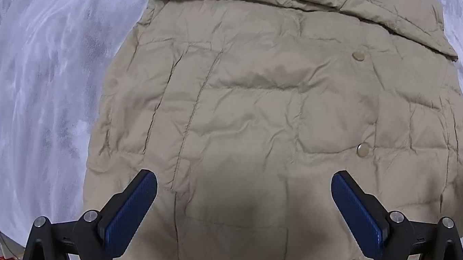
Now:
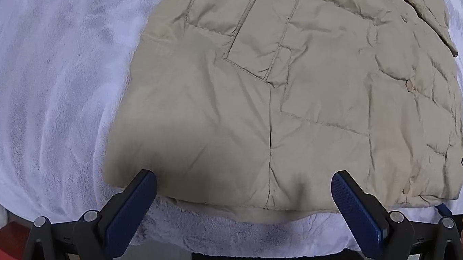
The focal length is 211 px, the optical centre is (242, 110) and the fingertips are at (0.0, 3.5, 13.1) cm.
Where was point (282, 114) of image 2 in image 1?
[185, 217]
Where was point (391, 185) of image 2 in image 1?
out of view
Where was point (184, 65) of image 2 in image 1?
[109, 187]
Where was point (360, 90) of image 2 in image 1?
[272, 184]
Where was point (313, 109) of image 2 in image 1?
[213, 212]
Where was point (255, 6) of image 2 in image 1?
[155, 123]
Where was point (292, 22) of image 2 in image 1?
[191, 128]
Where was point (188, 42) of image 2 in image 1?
[113, 167]
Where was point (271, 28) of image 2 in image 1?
[171, 141]
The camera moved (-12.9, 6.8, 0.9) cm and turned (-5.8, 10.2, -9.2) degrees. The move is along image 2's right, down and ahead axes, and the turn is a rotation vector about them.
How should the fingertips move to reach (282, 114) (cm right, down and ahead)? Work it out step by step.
Same point in image 1: (185, 217)
Lens distortion: significant, but it mostly cancels in the depth
With the camera's turn undone = (185, 217) rotated by (5.8, -10.2, 9.2) degrees = (130, 184)
Shift in x = 130 − 282 = -152 px
Pixels from centre = 130 − 242 = -112 px
Depth = (focal length × move right − pixels from centre × move ahead) ÷ shift = (211 × (-12.9) − (-112) × 0.9) ÷ (-152) = (-2721.9 − (-100.8)) ÷ (-152) = -2621.1 ÷ (-152) = 17.2 cm
Right of the camera = (x − centre x) × depth ÷ focal length = (282 − 242) × 17.2 ÷ 211 = 3.3 cm
Down from the camera = (y − centre y) × depth ÷ focal length = (114 − 110) × 17.2 ÷ 211 = 0.3 cm
From the fingertips = (right, down, depth) − fingertips = (3.3, 0.3, 17.2) − (0.0, 3.5, 13.1) = (3.3, -3.2, 4.1) cm
If I closed now, would that point be between the fingertips? no
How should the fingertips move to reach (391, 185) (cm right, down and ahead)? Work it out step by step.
Same point in image 1: out of view, so can't triangulate
Depth ≈ 17.1 cm
Right of the camera ≈ 15.7 cm
Down from the camera ≈ 7.8 cm
From the fingertips = (right, down, depth) − fingertips = (15.7, 7.8, 17.1) − (0.0, 3.5, 13.1) = (15.7, 4.3, 4.0) cm
If I closed now, would that point be between the fingertips? no
